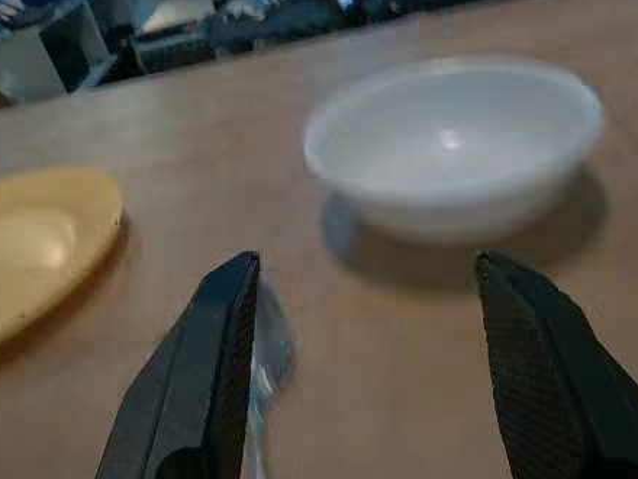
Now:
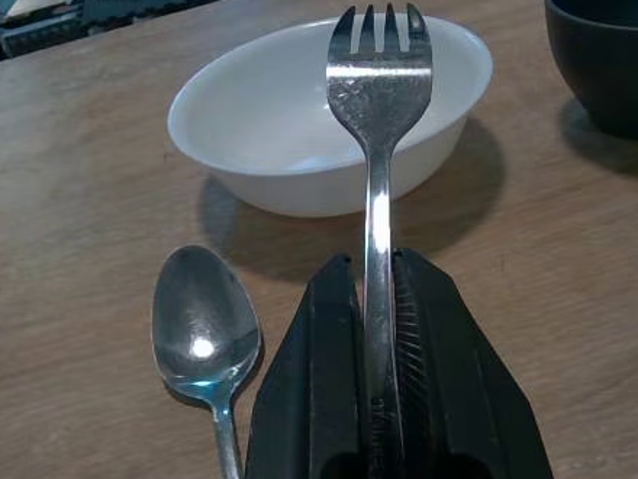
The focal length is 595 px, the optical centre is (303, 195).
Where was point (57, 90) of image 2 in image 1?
[199, 106]
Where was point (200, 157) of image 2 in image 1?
[330, 175]
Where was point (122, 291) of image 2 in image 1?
hidden
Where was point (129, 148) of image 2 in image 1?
[261, 162]
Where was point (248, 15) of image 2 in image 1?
[372, 49]
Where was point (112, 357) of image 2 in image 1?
hidden
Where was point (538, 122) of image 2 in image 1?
out of view
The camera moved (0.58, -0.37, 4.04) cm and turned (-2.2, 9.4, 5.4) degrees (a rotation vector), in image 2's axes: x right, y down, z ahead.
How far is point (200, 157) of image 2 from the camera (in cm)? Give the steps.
Same point in image 1: (330, 175)
Lens distortion: small
Without the rotation = (330, 175) rotated by (2.2, -9.4, -5.4) degrees = (229, 154)
Shift in x = 229 - 200 = 29 px
Pixels from centre = 229 - 303 = -74 px
Depth = (focal length · move right - pixels from centre · move ahead) / shift = (595 · 0.58 - (-74) · 4.04) / 29 = (345.1 - (-298.96)) / 29 = 644.06 / 29 = 22.2 cm
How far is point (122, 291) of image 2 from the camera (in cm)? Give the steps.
Same point in image 1: hidden, so can't triangulate
Estimated depth ≈ 24.0 cm
